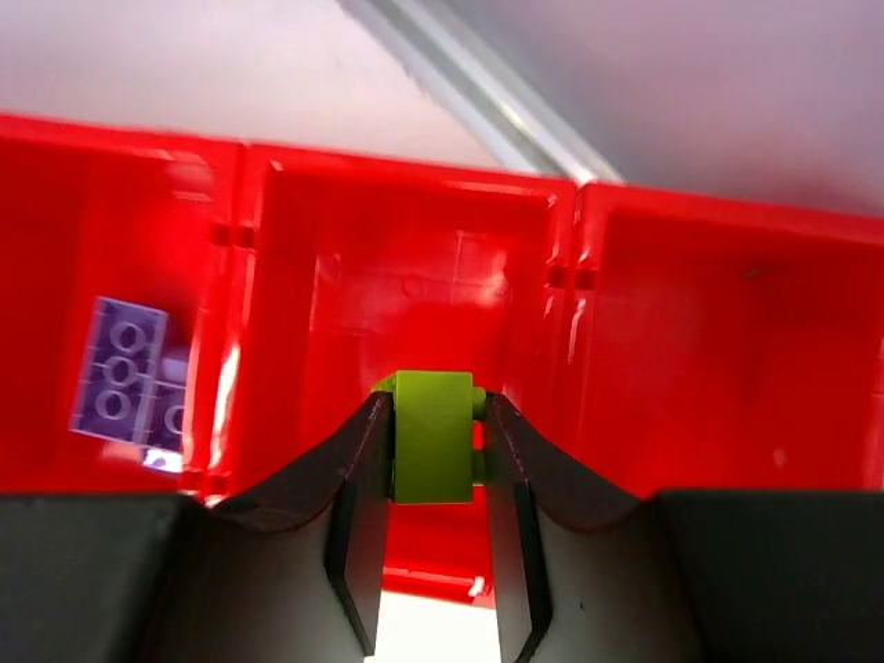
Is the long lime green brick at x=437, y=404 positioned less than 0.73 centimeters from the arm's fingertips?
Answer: no
